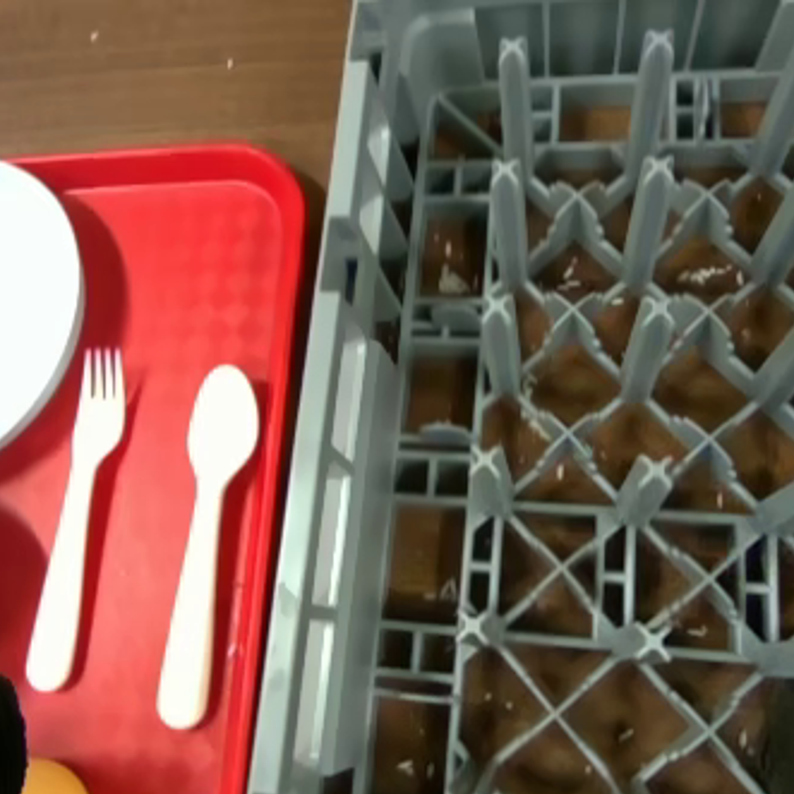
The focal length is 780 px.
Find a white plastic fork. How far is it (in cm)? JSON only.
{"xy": [99, 418], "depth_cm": 37.4}
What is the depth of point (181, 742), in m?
0.328
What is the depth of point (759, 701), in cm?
28.6
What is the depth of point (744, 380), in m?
0.315
